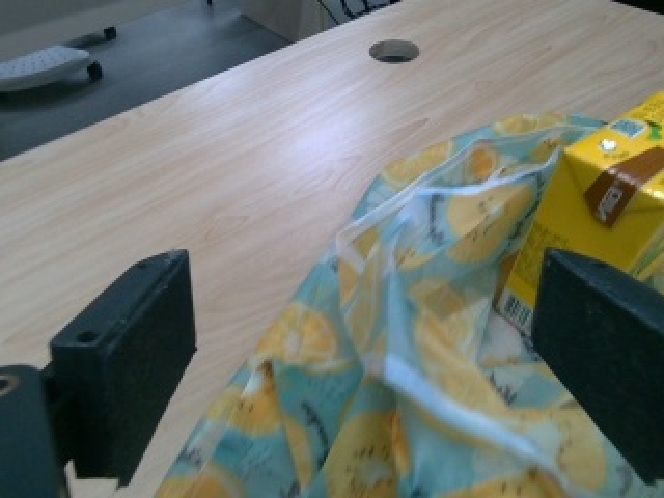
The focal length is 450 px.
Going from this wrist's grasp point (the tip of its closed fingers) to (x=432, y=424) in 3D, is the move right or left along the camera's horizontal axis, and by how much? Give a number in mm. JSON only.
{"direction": "right", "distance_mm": 29}

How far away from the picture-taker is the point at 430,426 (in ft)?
0.509

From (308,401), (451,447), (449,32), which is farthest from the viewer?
(449,32)

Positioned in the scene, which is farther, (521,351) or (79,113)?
(79,113)

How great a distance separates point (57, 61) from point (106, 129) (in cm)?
145.2

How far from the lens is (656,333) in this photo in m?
0.067

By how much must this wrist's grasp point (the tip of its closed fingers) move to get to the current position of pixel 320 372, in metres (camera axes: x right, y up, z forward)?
(-0.010, -0.044, 0.074)

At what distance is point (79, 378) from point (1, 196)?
0.346 m

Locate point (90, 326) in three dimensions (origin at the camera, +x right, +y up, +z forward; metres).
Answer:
(-0.036, -0.012, 0.066)

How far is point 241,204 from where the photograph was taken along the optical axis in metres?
0.311

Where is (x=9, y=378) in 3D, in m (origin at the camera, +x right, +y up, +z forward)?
(-0.044, -0.018, 0.059)

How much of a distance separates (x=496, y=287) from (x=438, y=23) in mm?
360

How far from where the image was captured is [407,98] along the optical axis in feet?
1.276

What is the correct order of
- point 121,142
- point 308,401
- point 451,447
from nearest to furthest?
point 451,447 → point 308,401 → point 121,142

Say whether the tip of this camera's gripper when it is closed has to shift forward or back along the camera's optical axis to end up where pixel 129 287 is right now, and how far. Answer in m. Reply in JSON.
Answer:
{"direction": "back", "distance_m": 0.035}

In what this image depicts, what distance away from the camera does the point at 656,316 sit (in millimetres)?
70

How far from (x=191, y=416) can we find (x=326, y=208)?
15.5cm

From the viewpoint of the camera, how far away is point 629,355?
7.2cm

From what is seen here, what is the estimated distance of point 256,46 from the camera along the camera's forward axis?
1.722 metres

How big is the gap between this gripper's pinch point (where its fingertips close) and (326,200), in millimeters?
202

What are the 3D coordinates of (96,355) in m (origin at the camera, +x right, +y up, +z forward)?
(-0.033, -0.015, 0.061)

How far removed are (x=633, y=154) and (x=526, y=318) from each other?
0.309ft

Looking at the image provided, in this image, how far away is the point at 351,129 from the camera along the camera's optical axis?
36.3 centimetres

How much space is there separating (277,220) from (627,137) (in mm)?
197

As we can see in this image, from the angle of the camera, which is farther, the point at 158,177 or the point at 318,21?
the point at 318,21

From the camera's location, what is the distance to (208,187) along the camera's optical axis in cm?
32.5

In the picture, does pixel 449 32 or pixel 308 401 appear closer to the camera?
pixel 308 401
